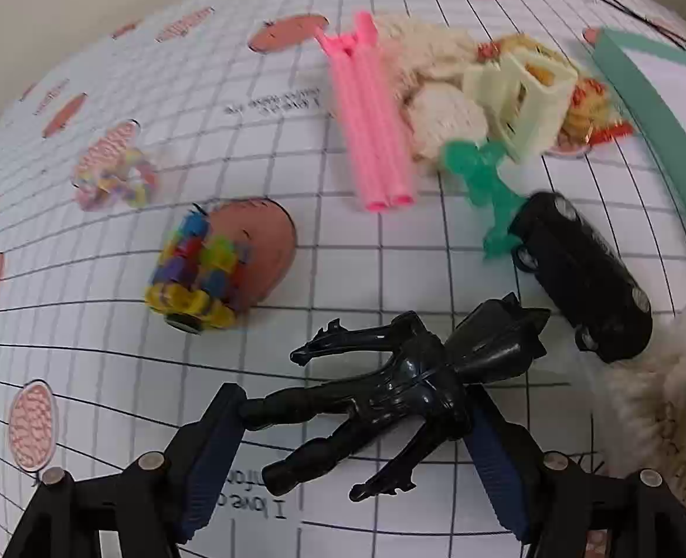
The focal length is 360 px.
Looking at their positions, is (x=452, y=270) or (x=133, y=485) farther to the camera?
(x=452, y=270)

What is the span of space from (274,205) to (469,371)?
122mm

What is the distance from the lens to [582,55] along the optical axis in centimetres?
19.5

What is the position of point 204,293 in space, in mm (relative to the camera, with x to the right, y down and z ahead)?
(-51, 5, 127)

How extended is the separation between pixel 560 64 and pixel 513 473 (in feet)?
0.544

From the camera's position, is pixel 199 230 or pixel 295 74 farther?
pixel 295 74

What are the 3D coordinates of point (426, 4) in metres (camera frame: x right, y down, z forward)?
(0.071, -0.243, 0.244)

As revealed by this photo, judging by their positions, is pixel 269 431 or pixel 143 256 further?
pixel 143 256

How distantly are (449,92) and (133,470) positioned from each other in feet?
0.619

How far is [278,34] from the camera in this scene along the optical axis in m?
0.253

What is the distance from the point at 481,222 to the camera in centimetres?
15.3

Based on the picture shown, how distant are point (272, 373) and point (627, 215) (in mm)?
189

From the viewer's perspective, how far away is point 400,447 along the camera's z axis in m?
0.123

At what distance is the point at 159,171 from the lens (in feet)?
0.678

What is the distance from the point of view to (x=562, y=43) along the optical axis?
0.203m

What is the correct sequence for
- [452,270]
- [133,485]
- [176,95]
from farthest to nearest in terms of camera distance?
1. [176,95]
2. [452,270]
3. [133,485]

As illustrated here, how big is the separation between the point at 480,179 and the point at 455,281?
0.149 ft

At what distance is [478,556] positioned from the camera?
9.9 cm

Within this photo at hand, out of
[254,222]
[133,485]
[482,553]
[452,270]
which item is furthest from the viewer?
[254,222]

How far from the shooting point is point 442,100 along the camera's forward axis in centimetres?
14.9

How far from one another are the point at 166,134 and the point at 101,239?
8.8 cm

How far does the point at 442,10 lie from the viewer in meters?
0.237

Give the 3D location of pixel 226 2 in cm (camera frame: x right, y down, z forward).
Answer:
(-13.9, -33.0, 31.9)
